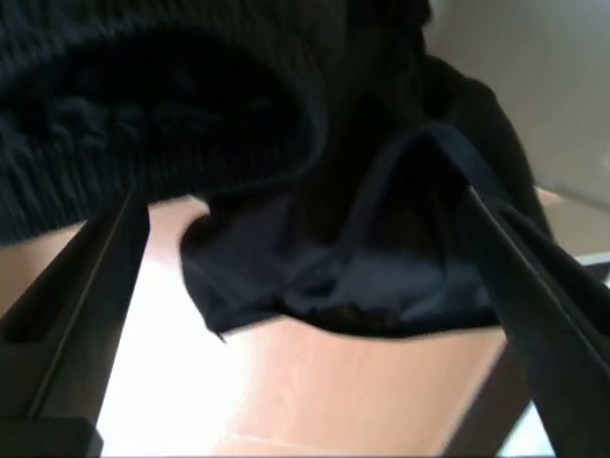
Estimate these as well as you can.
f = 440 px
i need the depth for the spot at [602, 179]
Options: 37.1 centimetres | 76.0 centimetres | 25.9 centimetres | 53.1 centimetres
25.9 centimetres
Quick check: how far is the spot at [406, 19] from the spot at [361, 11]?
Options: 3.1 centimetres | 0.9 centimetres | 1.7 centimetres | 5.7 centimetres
5.7 centimetres
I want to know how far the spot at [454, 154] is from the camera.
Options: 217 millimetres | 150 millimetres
217 millimetres
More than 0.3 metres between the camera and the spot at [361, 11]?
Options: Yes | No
Yes
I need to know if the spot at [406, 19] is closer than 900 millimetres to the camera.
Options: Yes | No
Yes
